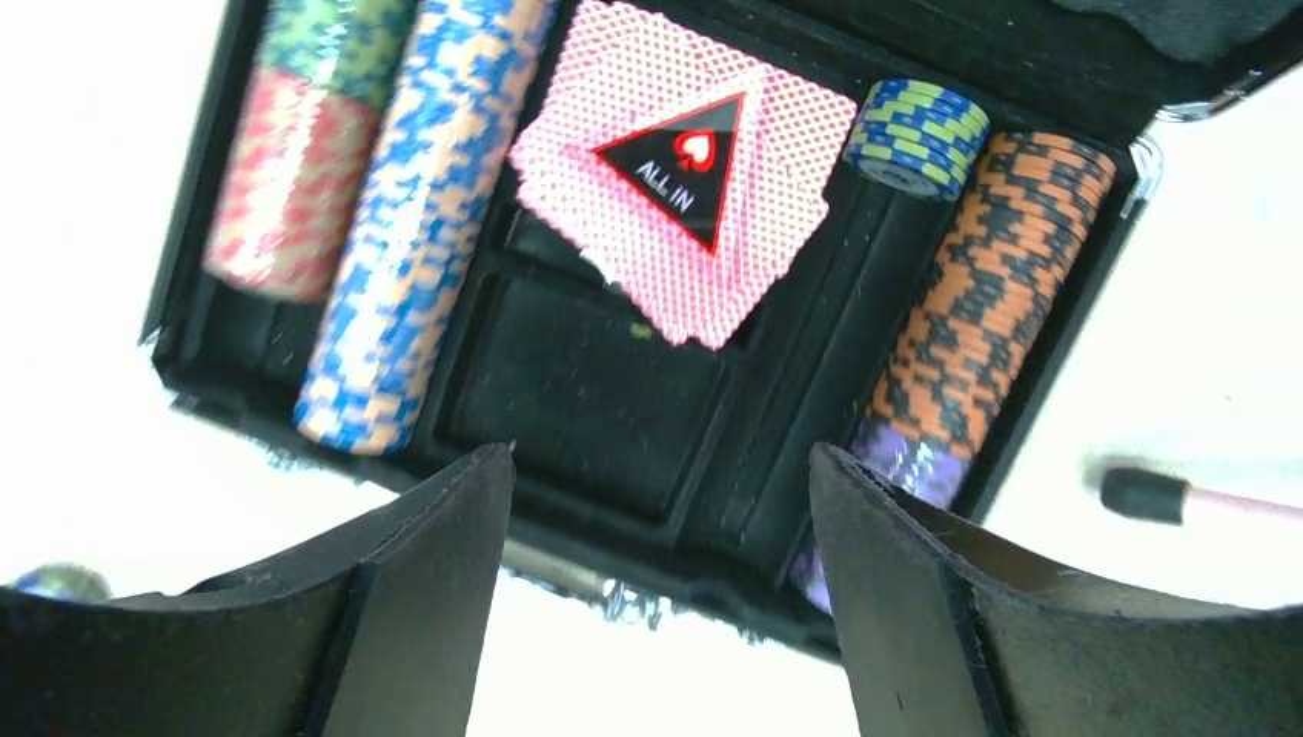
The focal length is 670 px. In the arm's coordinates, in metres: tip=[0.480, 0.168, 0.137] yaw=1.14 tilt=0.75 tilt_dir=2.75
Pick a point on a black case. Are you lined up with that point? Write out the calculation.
Black case: at (667, 433)
Where the gripper would land if lowered straight down: (668, 428)
Error right in the picture ~ 0.000 m
Error up in the picture ~ -0.002 m
Picture right, in the arm's axes = (cos(yaw), sin(yaw)) = (cos(1.14), sin(1.14)) = (0.418, 0.909)
Picture up, in the arm's axes = (-sin(yaw), cos(yaw)) = (-0.909, 0.418)
Move = error right * picture right + error up * picture up = 0.000 * (0.418, 0.909) + (-0.002) * (-0.909, 0.418) = (0.002, -0.001) m
New position = tip + move = (0.480, 0.168) + (0.002, -0.001) = (0.482, 0.167) m
Distance to move = sqrt(0.002**2 + (-0.001)**2) = 0.002 m
Lined up (within 0.02 m)? 0.002 < 0.02, so yes
